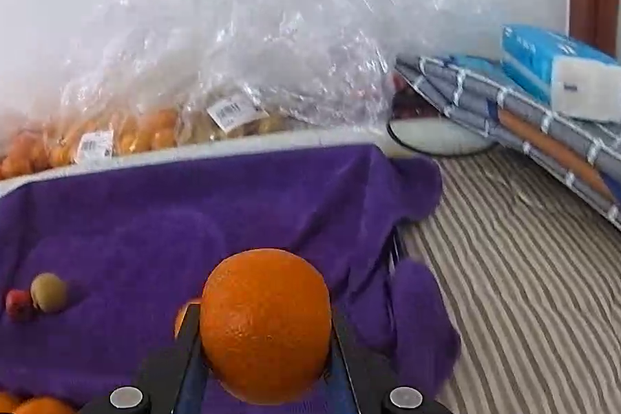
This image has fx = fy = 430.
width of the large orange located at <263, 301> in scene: 3 cm
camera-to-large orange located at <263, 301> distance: 10 cm
